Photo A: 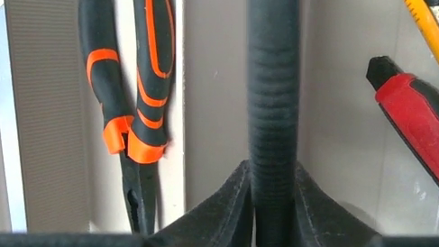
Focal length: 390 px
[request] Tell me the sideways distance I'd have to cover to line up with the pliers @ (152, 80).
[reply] 5.9 cm left
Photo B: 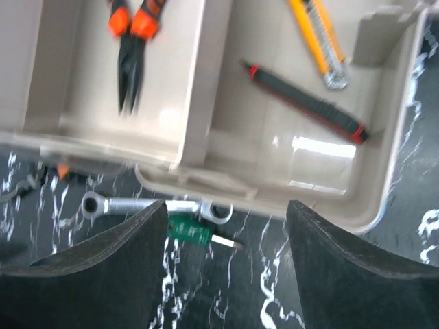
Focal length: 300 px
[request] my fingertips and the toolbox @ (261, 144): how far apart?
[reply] roughly 21.2 cm
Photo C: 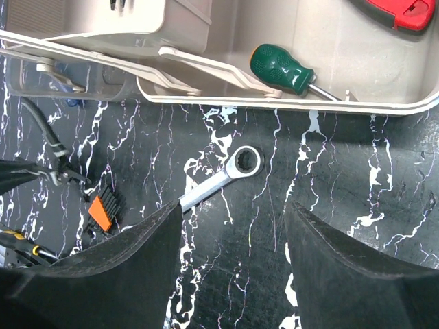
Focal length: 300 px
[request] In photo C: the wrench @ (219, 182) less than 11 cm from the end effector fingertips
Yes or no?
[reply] no
